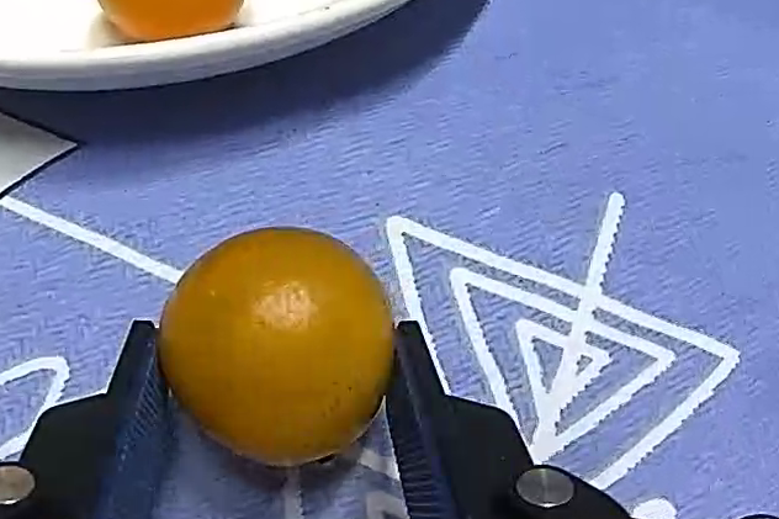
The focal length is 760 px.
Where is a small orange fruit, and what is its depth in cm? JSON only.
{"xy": [277, 345], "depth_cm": 10.2}
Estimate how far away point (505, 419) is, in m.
0.091
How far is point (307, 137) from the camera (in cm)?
18.3
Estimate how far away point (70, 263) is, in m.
0.161
